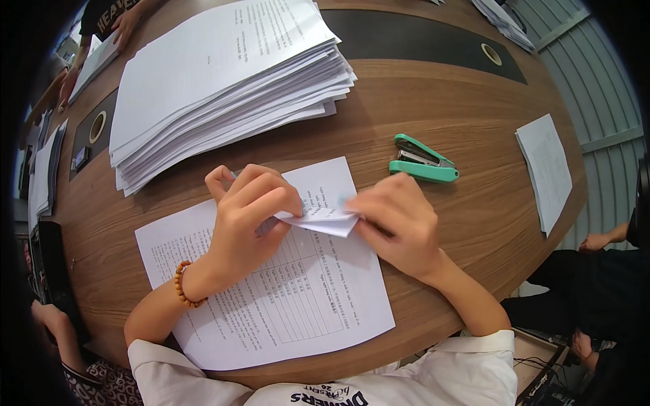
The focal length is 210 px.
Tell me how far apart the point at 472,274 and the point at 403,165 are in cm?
19.6

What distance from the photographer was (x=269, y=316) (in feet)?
0.670

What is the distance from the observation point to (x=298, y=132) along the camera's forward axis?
22.8 cm

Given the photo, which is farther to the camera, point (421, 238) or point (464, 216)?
point (464, 216)

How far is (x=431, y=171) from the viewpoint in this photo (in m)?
0.224

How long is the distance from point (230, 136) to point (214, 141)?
0.064ft

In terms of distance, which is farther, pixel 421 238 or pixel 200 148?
pixel 200 148

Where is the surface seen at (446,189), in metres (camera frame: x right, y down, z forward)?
(0.148, -0.022, 0.247)

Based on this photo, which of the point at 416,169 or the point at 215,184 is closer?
the point at 215,184

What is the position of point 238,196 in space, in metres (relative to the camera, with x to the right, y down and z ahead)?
(-0.076, -0.008, 0.156)

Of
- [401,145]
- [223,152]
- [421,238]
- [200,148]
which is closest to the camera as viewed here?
[421,238]

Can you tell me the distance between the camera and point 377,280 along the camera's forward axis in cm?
22.1

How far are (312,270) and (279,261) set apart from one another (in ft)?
0.119

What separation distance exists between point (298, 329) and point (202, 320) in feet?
0.402

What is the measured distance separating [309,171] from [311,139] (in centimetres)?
4.1

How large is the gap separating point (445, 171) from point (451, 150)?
0.174 ft

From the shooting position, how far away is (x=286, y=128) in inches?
8.91

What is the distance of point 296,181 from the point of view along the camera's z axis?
21.5cm

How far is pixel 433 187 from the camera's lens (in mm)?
246

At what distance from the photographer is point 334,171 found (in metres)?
0.223

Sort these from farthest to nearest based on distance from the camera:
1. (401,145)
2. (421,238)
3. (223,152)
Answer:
(401,145), (223,152), (421,238)

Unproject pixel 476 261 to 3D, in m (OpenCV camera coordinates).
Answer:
(0.210, 0.083, 0.248)

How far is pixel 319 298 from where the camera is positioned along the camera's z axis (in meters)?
0.211
